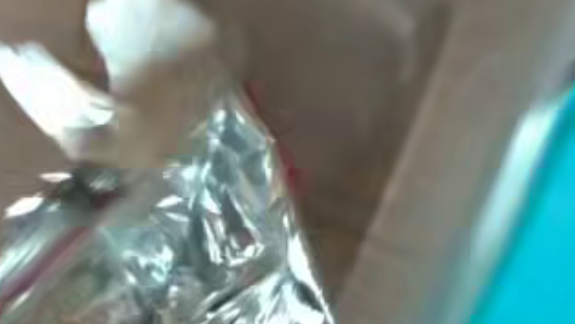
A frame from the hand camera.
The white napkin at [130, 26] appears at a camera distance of 9.3 inches.
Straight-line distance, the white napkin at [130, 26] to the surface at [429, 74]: 4.6 inches.
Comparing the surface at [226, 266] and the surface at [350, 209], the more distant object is the surface at [350, 209].
